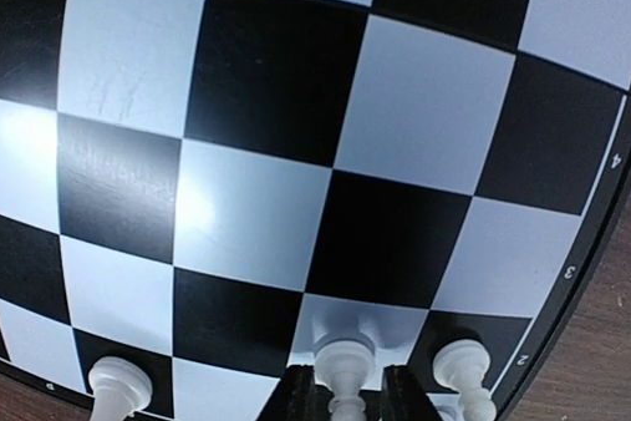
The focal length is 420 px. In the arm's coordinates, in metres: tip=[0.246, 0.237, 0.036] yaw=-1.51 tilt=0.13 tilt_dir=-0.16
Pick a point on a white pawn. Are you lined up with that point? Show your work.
White pawn: pixel (346, 373)
Spot straight below the gripper: (347, 386)
Offset right in the picture ~ -0.001 m
Offset up in the picture ~ 0.003 m
Picture right, in the arm's axes = (cos(yaw), sin(yaw)) = (cos(-1.51), sin(-1.51)) = (0.061, -0.998)
Picture up, in the arm's axes = (-sin(yaw), cos(yaw)) = (0.998, 0.061)
Move = offset right * picture right + offset up * picture up = -0.001 * (0.061, -0.998) + 0.003 * (0.998, 0.061) = (0.003, 0.001) m
Goal = tip + move = (0.246, 0.237) + (0.003, 0.001) = (0.249, 0.238) m
Length of the move = sqrt(0.003**2 + 0.001**2) = 0.003 m
Lined up (within 0.02 m)? 0.003 < 0.02, so yes
